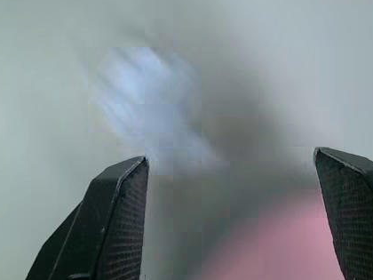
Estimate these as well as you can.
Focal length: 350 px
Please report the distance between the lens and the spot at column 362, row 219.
roughly 7.2 centimeters
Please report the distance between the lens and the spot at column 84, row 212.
roughly 6.9 centimeters
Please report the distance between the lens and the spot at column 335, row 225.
roughly 8.8 centimeters
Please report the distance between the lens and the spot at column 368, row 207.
roughly 6.9 centimeters
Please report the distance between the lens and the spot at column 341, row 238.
roughly 8.4 centimeters
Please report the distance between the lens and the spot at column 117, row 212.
roughly 6.9 centimeters
